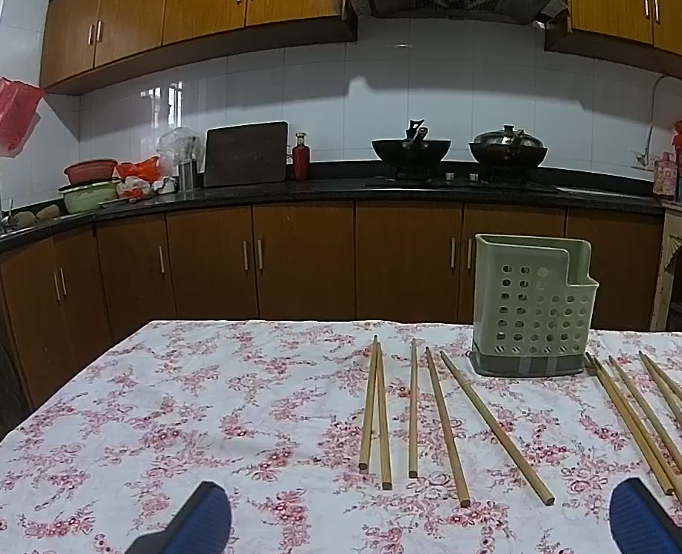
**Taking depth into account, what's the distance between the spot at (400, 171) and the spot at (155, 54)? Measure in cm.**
Somewhere around 132 cm.

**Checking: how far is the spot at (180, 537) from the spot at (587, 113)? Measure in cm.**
Roughly 234 cm.

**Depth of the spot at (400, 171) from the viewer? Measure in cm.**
It's about 179 cm away.

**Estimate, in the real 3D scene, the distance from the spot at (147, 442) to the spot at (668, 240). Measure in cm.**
Looks like 170 cm.

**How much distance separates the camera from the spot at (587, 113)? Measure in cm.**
It's roughly 189 cm from the lens.

